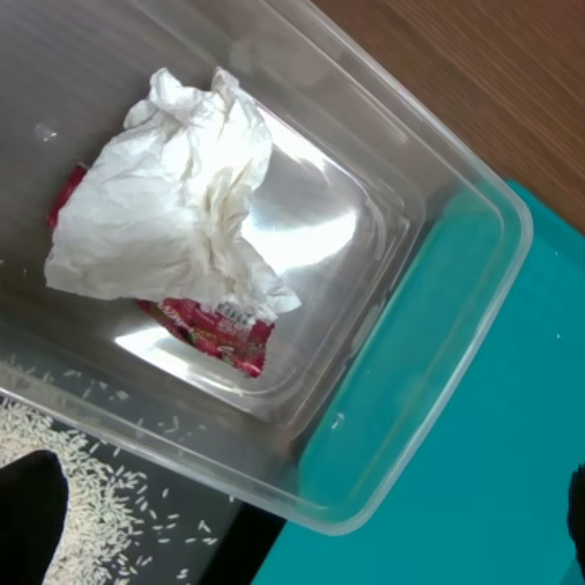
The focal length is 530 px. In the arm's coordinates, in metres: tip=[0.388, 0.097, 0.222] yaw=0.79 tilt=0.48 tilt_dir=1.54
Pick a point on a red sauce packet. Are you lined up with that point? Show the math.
Red sauce packet: pixel (229, 335)
Going straight down, the gripper lands at: (190, 312)
Offset right in the image ≈ 0.020 m
Offset up in the image ≈ -0.014 m
Image right, in the arm's axes = (cos(yaw), sin(yaw)) = (cos(0.79), sin(0.79)) = (0.704, 0.710)
Image up, in the arm's axes = (-sin(yaw), cos(yaw)) = (-0.710, 0.704)
Move = offset right × image right + offset up × image up = 0.020 × (0.704, 0.710) + (-0.014) × (-0.710, 0.704) = (0.024, 0.004) m
Target = tip + move = (0.388, 0.097) + (0.024, 0.004) = (0.412, 0.101) m
Length of the move = √(0.024² + 0.004²) = 0.024 m
Lined up (within 0.02 m)? 0.024 ≥ 0.02, so no
